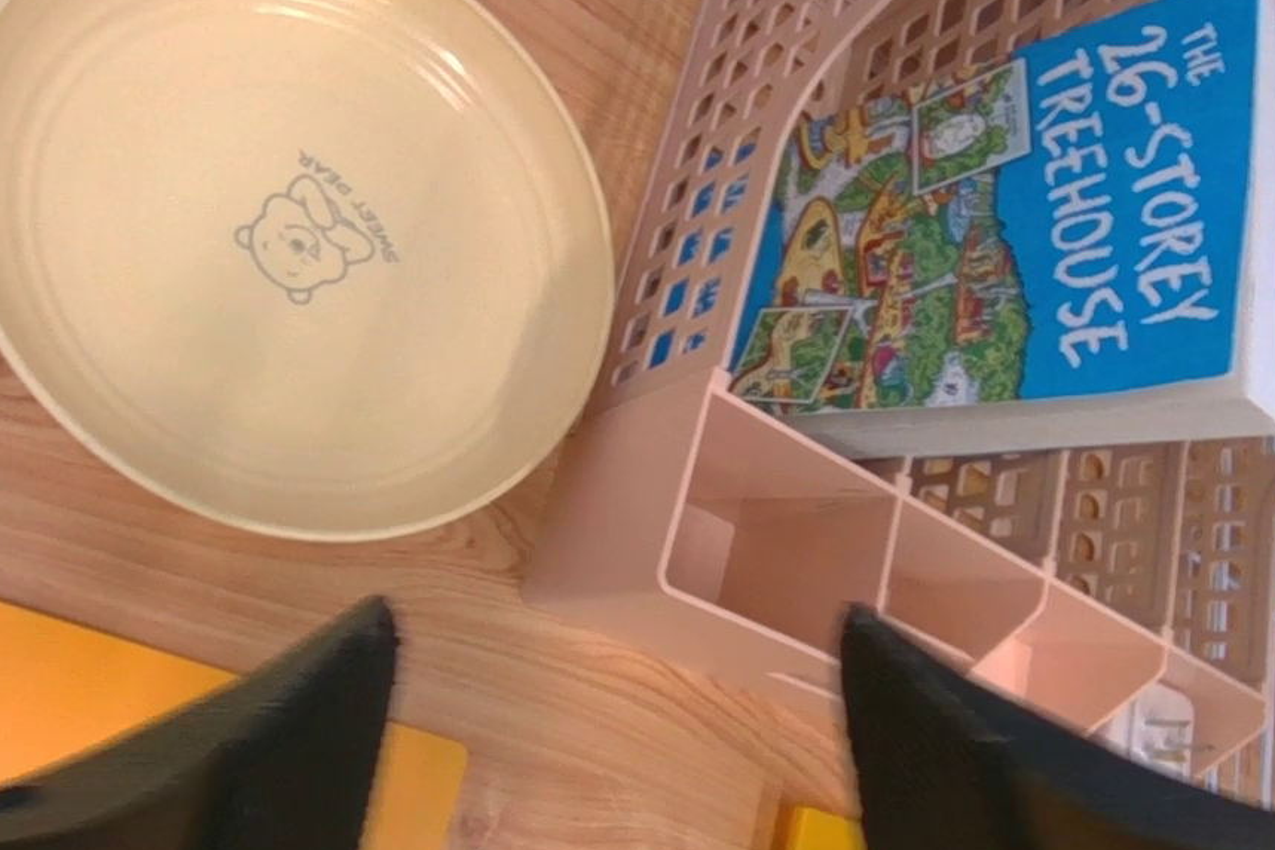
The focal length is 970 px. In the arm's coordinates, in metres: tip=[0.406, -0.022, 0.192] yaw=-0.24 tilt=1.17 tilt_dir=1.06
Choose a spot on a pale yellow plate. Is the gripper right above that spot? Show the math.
Pale yellow plate: at (281, 225)
Where the gripper would land: (312, 663)
Gap right in the picture ≈ -0.023 m
Gap up in the picture ≈ 0.139 m
Picture right, in the arm's axes = (cos(yaw), sin(yaw)) = (cos(-0.24), sin(-0.24)) = (0.971, -0.238)
Picture up, in the arm's axes = (-sin(yaw), cos(yaw)) = (0.238, 0.971)
Move = gap right * picture right + gap up * picture up = -0.023 * (0.971, -0.238) + 0.139 * (0.238, 0.971) = (0.011, 0.140) m
New position = tip + move = (0.406, -0.022) + (0.011, 0.140) = (0.417, 0.118) m
Length of the move = sqrt(0.011^2 + 0.140^2) = 0.140 m
Lined up (within 0.02 m)? 0.140 >= 0.02, so no
